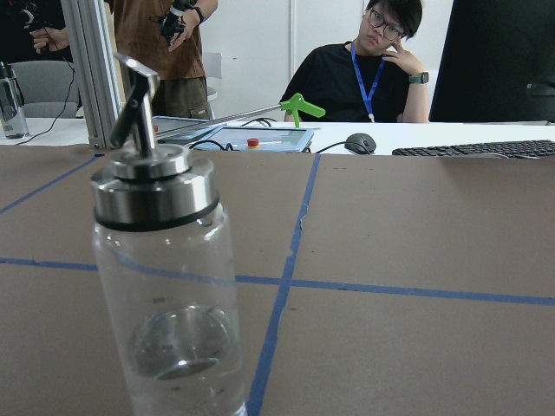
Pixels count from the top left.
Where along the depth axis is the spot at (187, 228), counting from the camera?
0.164 m.
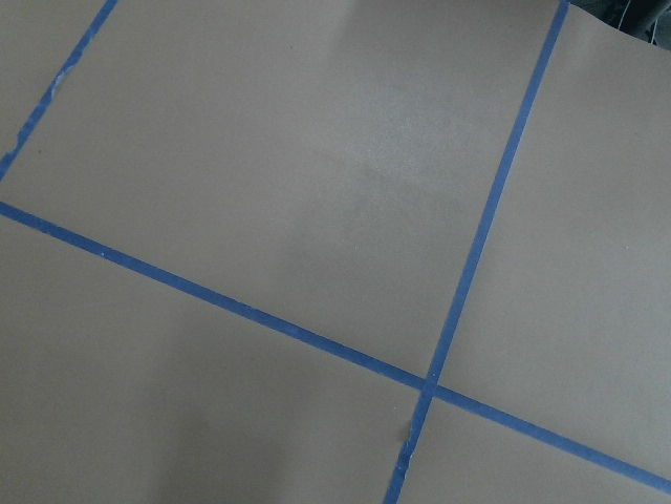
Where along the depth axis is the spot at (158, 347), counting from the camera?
0.386 m.
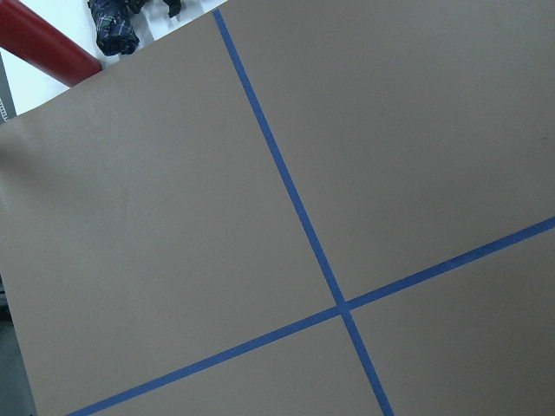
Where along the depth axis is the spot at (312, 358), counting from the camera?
0.433 m.
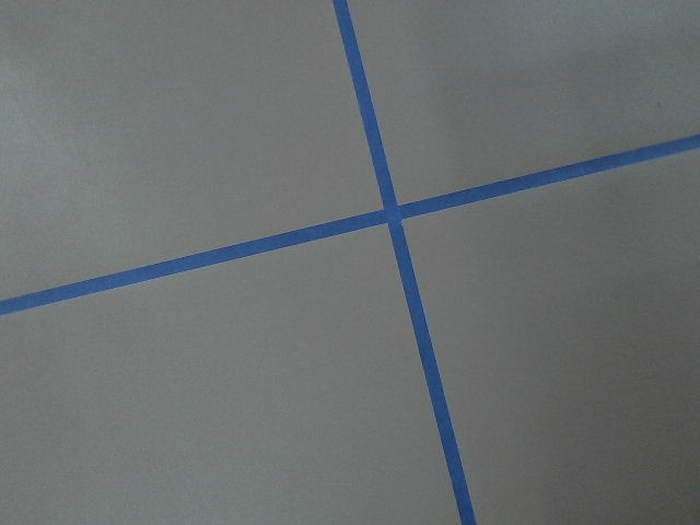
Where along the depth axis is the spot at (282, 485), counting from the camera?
0.355 m.
